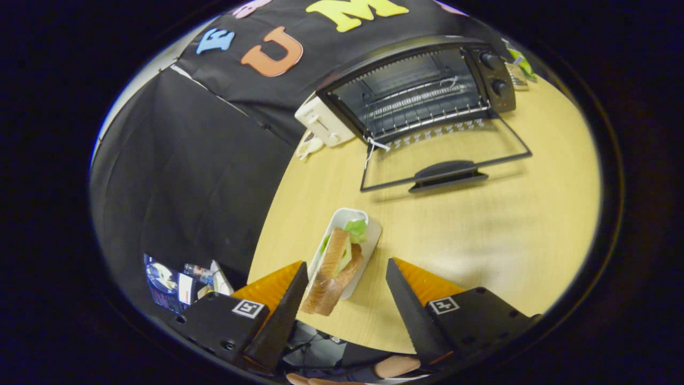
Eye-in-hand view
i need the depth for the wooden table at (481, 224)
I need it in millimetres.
171 mm
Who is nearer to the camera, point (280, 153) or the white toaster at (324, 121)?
The white toaster at (324, 121)
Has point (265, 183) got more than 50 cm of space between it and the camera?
Yes
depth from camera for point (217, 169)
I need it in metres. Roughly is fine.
0.71 m
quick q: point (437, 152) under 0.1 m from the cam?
No
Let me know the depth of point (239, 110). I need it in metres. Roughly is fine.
0.73 m
